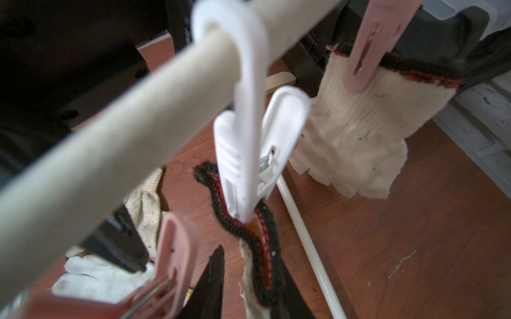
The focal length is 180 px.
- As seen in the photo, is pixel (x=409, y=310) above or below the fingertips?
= below
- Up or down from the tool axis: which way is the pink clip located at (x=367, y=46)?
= up
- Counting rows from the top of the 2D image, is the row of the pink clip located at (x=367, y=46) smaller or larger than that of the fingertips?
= smaller
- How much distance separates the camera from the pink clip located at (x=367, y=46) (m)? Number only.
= 0.101
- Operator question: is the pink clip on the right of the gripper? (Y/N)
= Y
